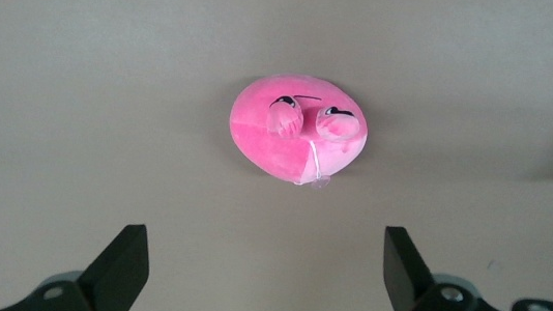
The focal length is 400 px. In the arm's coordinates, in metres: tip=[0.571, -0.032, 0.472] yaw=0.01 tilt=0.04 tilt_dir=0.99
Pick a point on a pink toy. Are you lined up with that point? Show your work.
Pink toy: pixel (298, 129)
Spot straight below the gripper: (277, 136)
Gap right in the image ≈ 0.026 m
Gap up in the image ≈ 0.010 m
Image right, in the arm's axes = (cos(yaw), sin(yaw)) = (cos(0.01), sin(0.01)) = (1.000, 0.010)
Image up, in the arm's axes = (-sin(yaw), cos(yaw)) = (-0.010, 1.000)
Move = gap right × image right + gap up × image up = 0.026 × (1.000, 0.010) + 0.010 × (-0.010, 1.000) = (0.026, 0.010) m
New position = tip + move = (0.571, -0.032) + (0.026, 0.010) = (0.597, -0.022) m
Length of the move = √(0.026² + 0.010²) = 0.028 m
Lined up (within 0.02 m)? 0.028 ≥ 0.02, so no
